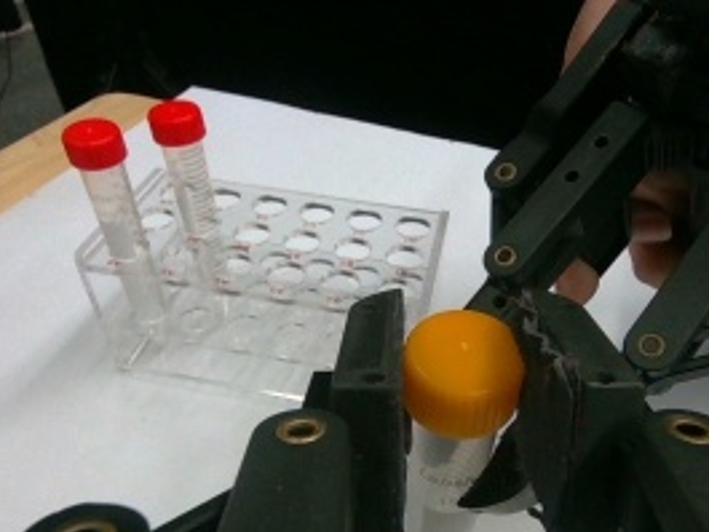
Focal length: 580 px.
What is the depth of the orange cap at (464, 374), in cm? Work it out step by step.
True size ≈ 2.0 cm
Opposite edges: (464, 311), (464, 437)
Apparent size = 437 - 311 = 126 px
Distance from the camera = focal length · true size / apparent size = 580 · 2.0 / 126 = 9.2 cm
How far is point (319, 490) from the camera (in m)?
0.06
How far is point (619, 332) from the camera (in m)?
0.34
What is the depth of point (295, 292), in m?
0.25
